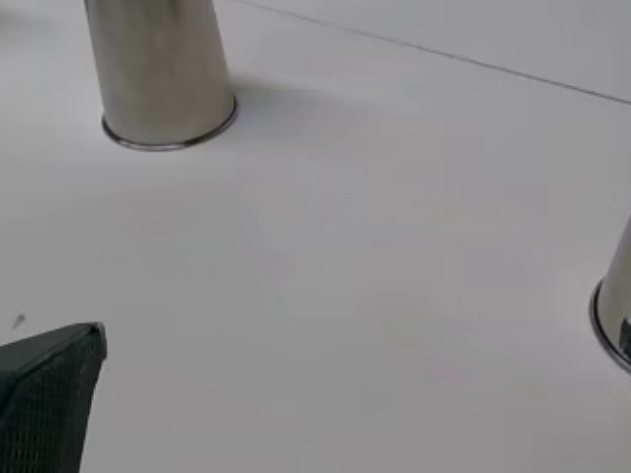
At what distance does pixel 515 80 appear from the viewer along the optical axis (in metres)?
0.324

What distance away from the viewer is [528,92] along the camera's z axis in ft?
1.039

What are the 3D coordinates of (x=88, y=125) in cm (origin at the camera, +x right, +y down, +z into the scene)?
(-9.4, -4.6, 31.6)

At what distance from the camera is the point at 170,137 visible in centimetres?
29.8

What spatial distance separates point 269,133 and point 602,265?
134 millimetres

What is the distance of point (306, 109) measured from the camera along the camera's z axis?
1.035 feet

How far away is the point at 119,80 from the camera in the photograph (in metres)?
0.288

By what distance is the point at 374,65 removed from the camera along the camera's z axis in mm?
339

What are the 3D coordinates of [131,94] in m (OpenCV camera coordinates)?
(-0.069, -0.053, 0.290)

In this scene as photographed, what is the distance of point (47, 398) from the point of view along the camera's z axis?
0.079 m

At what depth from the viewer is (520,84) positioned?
0.322 metres

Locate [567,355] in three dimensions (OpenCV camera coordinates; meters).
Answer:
(0.070, 0.033, 0.213)

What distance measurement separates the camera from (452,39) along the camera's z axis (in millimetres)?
353
